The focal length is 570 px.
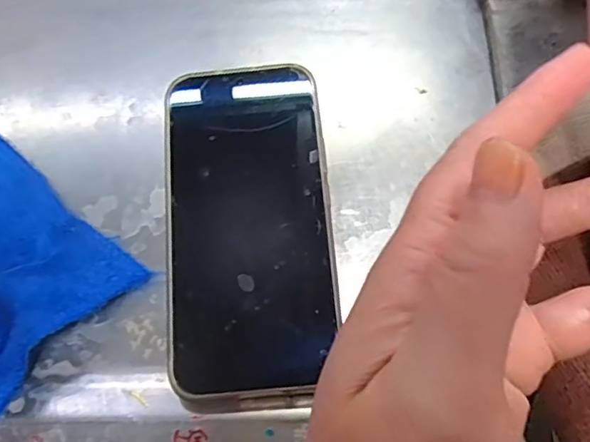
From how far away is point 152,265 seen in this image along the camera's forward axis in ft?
0.885

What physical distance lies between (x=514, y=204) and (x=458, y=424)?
0.048 m

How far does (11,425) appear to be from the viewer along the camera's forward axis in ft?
0.801

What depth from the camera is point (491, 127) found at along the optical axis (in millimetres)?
155

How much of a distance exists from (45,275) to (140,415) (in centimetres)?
7.8

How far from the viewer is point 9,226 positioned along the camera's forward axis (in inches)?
10.80

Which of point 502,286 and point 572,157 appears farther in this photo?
point 572,157

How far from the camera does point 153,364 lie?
0.256 meters

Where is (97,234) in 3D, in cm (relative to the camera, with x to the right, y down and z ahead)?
(-9.4, 0.7, 27.2)

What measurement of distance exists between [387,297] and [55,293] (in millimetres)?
173

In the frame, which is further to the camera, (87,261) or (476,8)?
(476,8)

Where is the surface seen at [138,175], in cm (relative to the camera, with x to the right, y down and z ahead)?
(-7.8, -2.3, 28.5)

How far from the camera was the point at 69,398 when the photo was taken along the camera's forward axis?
0.249 m

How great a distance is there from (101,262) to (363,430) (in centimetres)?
17.6

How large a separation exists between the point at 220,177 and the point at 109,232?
61 millimetres

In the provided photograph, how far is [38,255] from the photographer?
0.268 m

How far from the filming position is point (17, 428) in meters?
0.244

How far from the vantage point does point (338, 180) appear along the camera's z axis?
278 mm

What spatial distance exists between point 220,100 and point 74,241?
9.7 centimetres

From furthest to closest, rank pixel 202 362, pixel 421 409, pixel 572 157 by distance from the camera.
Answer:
pixel 202 362 → pixel 572 157 → pixel 421 409

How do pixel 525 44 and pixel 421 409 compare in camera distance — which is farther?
pixel 525 44

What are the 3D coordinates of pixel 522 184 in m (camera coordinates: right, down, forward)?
(0.050, -0.008, 0.124)

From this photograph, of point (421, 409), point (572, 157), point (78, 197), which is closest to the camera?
point (421, 409)
